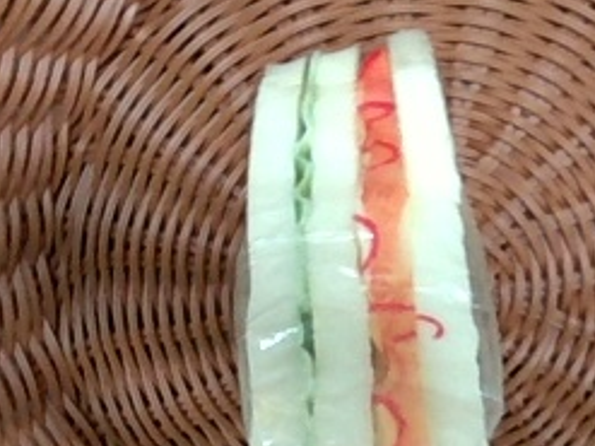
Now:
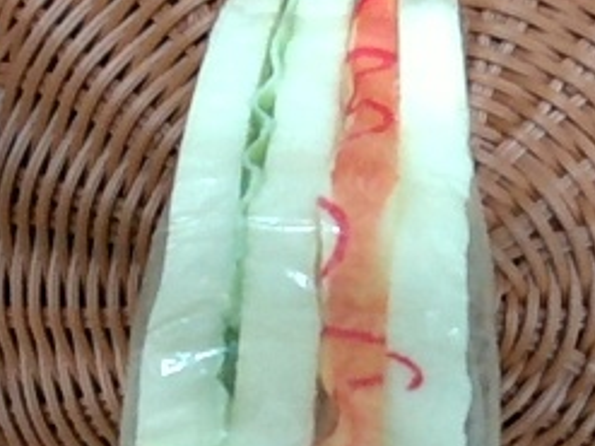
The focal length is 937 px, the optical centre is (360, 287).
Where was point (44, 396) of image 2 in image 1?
[147, 399]
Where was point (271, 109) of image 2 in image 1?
[308, 156]
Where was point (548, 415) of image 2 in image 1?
[543, 364]
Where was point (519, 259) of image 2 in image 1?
[504, 245]
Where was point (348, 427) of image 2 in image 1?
[396, 368]
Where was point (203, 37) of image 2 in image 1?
[245, 107]
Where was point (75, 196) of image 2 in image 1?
[159, 239]
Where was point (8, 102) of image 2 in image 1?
[98, 173]
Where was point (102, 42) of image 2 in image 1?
[167, 119]
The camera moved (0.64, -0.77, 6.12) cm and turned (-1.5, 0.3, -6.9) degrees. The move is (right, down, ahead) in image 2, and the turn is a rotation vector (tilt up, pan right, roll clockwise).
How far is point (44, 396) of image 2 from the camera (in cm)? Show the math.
In image 1: (147, 399)
Lens distortion: small
Corrected for the turn = (147, 399) rotated by (1.5, -0.3, 6.9) degrees = (132, 348)
Shift in x = 132 − 44 = 88 px
Pixels from centre = 132 − 360 = -228 px
Depth = (focal length × move right − pixels from centre × move ahead) ÷ shift = (937 × 0.64 − (-228) × 6.12) ÷ 88 = (599.68 − (-1395.36)) ÷ 88 = 1995.04 ÷ 88 = 22.7 cm
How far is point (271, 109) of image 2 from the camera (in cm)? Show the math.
In image 1: (308, 156)
Lens distortion: small
Corrected for the turn = (308, 156) rotated by (1.5, -0.3, 6.9) degrees = (321, 125)
Shift in x = 321 − 271 = 50 px
Pixels from centre = 321 − 360 = -39 px
Depth = (focal length × move right − pixels from centre × move ahead) ÷ shift = (937 × 0.64 − (-39) × 6.12) ÷ 50 = (599.68 − (-238.68)) ÷ 50 = 838.36 ÷ 50 = 16.8 cm
